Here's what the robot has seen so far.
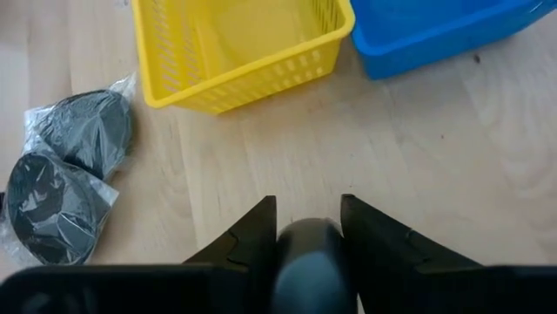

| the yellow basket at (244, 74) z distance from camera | 14.3 cm |
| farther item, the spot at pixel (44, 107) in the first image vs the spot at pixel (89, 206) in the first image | the spot at pixel (44, 107) in the first image |
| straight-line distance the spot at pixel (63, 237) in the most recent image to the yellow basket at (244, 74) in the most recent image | 17.5 cm |
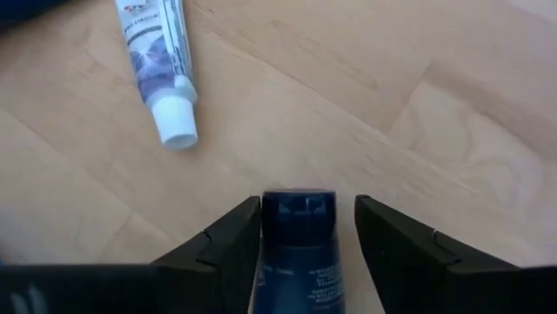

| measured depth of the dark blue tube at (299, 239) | 9.7 cm |
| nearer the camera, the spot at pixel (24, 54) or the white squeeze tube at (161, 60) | the white squeeze tube at (161, 60) |
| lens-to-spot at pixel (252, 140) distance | 13.3 cm |
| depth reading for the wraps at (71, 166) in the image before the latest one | 20.3 cm |
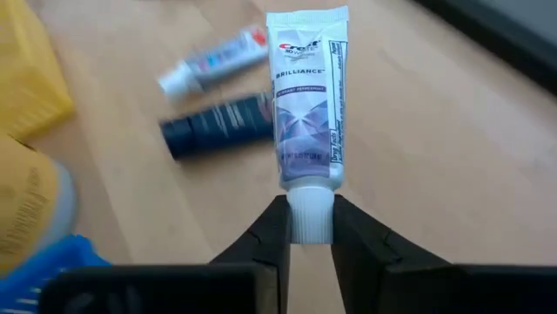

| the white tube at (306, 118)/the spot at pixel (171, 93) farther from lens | the spot at pixel (171, 93) |
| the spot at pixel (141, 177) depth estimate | 20.1 cm |
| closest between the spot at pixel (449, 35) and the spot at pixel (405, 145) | the spot at pixel (405, 145) |
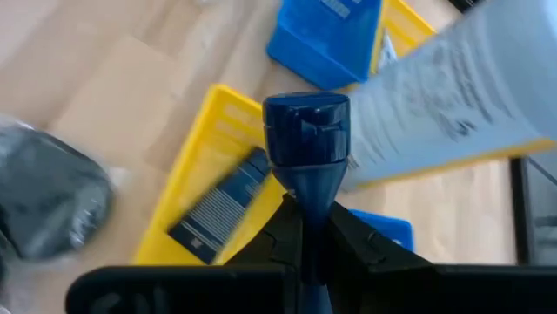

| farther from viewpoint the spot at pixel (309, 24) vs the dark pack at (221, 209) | the spot at pixel (309, 24) |
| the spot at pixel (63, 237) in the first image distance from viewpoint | 19.7 cm |
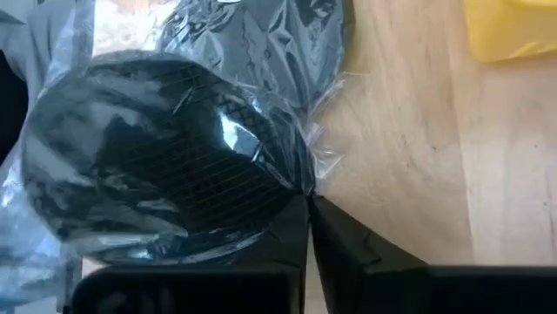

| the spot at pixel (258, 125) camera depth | 11.3 cm |
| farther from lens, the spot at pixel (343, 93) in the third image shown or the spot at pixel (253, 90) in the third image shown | the spot at pixel (253, 90) in the third image shown |
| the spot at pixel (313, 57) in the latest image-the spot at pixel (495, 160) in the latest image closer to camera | the spot at pixel (495, 160) in the latest image |
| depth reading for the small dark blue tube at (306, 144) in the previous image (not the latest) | 8.2 cm |
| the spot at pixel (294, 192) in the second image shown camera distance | 10.1 cm |
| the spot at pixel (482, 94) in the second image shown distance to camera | 13.0 cm |
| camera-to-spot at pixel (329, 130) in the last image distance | 11.0 cm |
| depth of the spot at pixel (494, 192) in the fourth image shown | 48.3 cm |
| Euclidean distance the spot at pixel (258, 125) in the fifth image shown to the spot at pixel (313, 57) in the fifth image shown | 3.4 cm |
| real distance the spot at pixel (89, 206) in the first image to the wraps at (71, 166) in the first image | 3.5 cm |
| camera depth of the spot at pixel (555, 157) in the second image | 12.2 cm |
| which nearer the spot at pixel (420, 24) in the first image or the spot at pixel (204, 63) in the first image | the spot at pixel (420, 24) in the first image |
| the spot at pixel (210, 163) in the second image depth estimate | 13.2 cm |
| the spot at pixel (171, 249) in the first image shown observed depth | 18.7 cm |
